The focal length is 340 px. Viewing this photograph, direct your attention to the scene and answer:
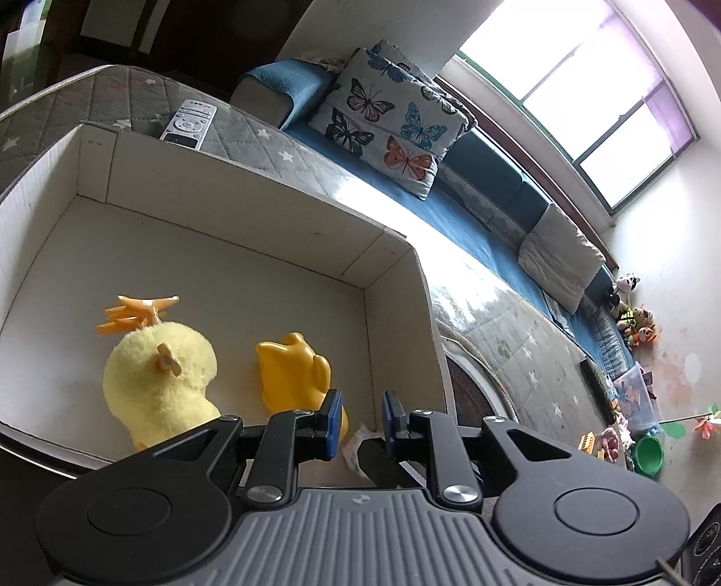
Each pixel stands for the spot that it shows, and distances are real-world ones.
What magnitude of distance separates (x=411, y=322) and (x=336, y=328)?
61mm

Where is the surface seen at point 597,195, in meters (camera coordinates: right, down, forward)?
(2.054, -1.065, 2.269)

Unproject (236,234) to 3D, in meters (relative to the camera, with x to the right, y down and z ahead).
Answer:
(-0.097, -0.063, 0.238)

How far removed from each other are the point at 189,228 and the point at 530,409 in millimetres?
425

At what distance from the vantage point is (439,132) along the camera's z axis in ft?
4.256

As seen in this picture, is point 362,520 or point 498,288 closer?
point 362,520

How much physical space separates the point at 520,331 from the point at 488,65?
7.689 ft

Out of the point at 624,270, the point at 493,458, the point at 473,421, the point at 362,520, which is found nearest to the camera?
the point at 362,520

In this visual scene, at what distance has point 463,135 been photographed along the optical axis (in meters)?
1.484

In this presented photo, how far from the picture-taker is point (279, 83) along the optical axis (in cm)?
84.8

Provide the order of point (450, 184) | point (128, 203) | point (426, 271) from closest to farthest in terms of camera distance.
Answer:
1. point (128, 203)
2. point (426, 271)
3. point (450, 184)

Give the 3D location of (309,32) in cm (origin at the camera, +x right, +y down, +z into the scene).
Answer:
(-27.4, -146.2, 124.3)

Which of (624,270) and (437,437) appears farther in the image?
(624,270)

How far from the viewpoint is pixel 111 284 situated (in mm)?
170

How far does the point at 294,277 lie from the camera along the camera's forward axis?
0.265m

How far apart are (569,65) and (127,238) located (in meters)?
2.886

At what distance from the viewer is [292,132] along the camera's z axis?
42.45 inches

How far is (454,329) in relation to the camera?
0.375 m

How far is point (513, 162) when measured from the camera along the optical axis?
1600mm

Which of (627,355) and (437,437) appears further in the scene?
(627,355)

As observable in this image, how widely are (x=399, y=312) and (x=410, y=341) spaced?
2.9 cm

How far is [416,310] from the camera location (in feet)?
0.789

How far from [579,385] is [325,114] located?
1305 millimetres
